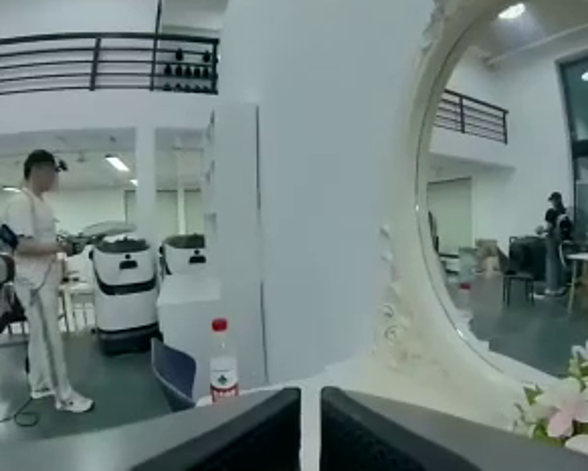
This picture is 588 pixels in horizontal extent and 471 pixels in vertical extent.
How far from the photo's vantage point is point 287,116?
1.278 m

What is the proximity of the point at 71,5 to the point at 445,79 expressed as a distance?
5225mm

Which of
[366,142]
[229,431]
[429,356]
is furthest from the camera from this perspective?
[366,142]

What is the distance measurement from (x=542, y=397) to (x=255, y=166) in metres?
1.704

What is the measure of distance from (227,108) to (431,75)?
146.1 cm

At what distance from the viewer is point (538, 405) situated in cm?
25.6

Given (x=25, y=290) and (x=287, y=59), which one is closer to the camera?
(x=287, y=59)

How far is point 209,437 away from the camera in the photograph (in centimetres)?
7.4

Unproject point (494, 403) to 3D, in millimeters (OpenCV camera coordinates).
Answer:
(296, 249, 368)

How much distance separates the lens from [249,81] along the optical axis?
1.971 m

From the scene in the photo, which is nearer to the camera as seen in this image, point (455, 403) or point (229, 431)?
point (229, 431)

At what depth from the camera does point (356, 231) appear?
782 mm

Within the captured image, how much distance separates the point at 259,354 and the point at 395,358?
54.88 inches

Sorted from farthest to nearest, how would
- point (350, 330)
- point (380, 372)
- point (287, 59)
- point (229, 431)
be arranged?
point (287, 59) > point (350, 330) > point (380, 372) > point (229, 431)

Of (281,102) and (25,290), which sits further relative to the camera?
(25,290)

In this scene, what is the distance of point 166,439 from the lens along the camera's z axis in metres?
0.070

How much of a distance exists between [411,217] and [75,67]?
4473mm

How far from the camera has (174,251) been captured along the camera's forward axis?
116.42 inches

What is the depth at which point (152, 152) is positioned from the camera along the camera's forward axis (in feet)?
11.163

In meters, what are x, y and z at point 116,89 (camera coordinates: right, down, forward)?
(-2.146, -1.756, 3.244)

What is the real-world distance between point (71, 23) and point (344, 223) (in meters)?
4.878

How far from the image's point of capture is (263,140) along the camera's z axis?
1671mm

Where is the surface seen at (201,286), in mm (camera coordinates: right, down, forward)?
(-647, 349, 2070)
